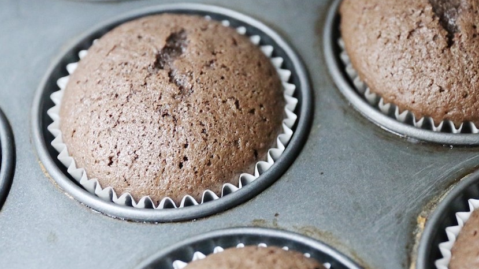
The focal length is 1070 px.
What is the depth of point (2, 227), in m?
0.274
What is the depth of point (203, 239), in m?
0.266
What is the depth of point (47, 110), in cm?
29.4
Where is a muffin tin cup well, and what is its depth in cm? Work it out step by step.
Pixel: (191, 201)
Endpoints: (43, 157), (311, 101)
Apparent size = √((311 − 43)² + (157 − 101)²) = 274 px
Physical size ≈ 7.3 cm
Distance from the camera = focal length × physical size ÷ apparent size = 1070 × 7.3 ÷ 274 = 28.5 cm
